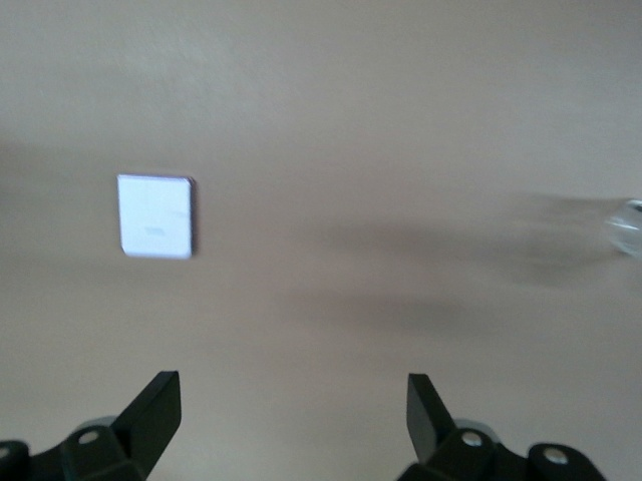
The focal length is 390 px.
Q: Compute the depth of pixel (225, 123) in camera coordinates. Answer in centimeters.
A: Approx. 40.4 centimeters
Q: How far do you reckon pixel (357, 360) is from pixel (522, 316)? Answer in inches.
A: Approx. 7.9 inches
